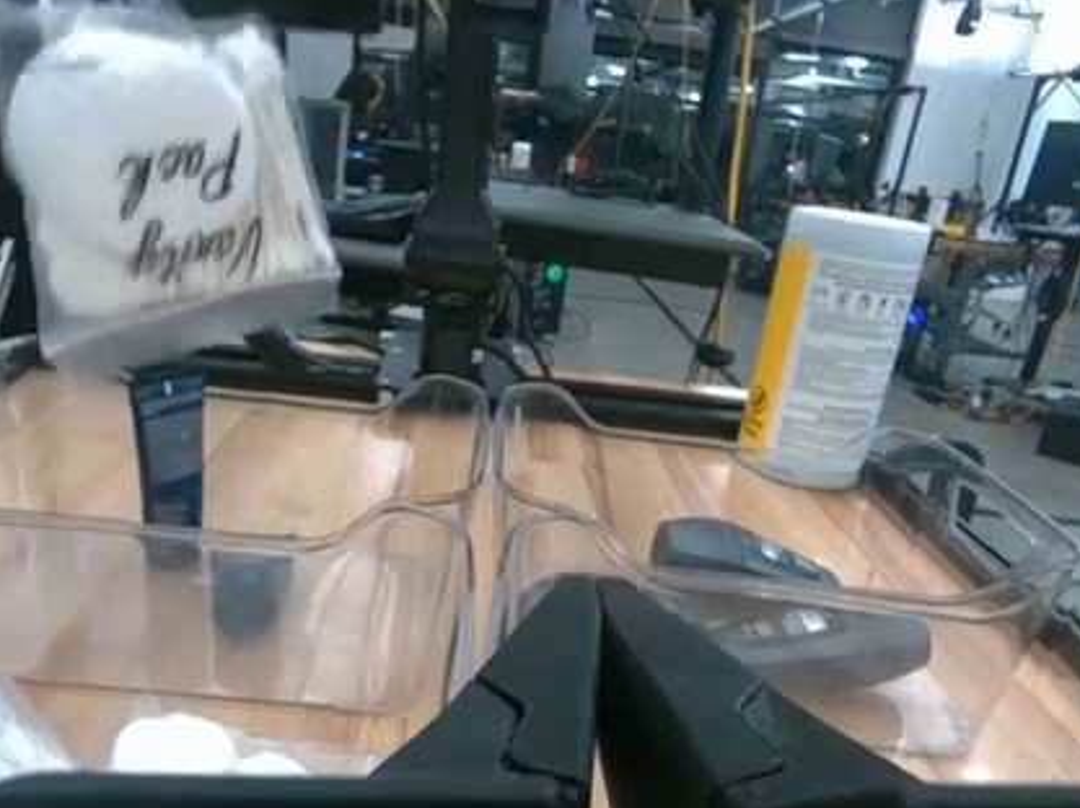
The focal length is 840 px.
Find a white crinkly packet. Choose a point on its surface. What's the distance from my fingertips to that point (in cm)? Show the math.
Where the fingertips would meet: at (609, 611), depth ~ 10.9 cm
White crinkly packet: at (169, 185), depth ~ 24.5 cm
Ahead = object depth - fingertip depth = 24.5 - 10.9 = 13.6 cm
Right of the fingertips ~ -11.6 cm
Down from the fingertips ~ -10.2 cm
Distance = sqrt(ahead**2 + right**2 + down**2) = sqrt(13.6**2 + (-11.6)**2 + (-10.2)**2) = 20.6 cm
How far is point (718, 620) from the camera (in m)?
0.334
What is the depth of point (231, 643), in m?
0.340
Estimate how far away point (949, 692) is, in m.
0.372
